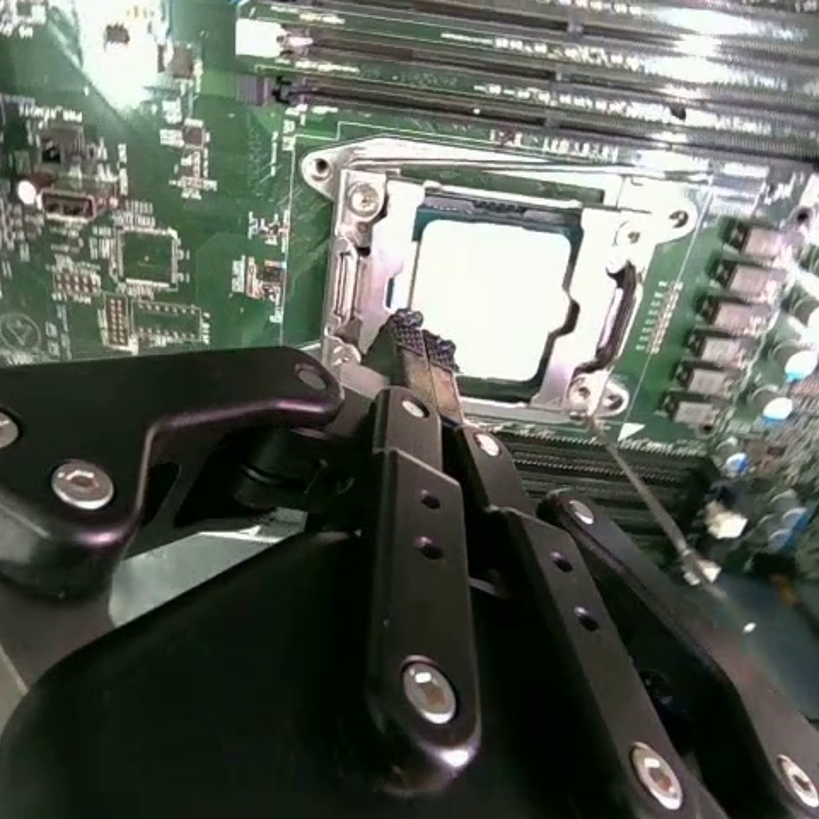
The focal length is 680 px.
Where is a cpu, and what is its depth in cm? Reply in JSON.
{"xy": [504, 290], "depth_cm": 17.9}
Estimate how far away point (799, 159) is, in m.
0.165
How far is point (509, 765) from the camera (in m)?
0.067
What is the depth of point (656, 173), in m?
0.169
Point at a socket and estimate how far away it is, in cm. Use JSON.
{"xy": [355, 275], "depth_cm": 18.2}
